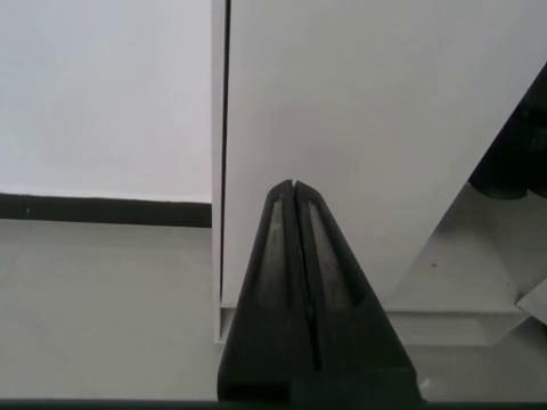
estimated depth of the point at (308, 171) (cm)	29.1
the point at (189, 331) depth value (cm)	51.8
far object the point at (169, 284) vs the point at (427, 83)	point at (169, 284)
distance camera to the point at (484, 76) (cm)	24.3
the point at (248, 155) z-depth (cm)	27.9
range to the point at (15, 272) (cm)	54.0
